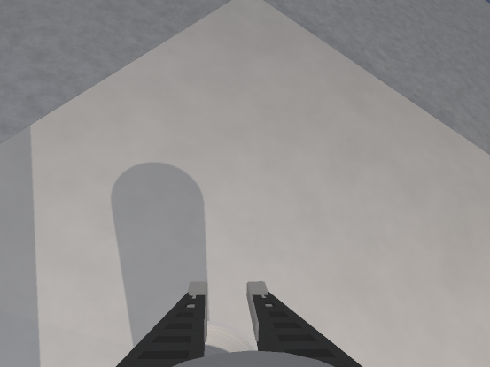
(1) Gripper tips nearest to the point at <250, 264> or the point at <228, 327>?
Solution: The point at <228, 327>
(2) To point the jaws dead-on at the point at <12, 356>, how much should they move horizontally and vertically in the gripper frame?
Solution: 172 mm left and 125 mm down
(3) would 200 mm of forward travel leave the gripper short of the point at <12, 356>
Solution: No
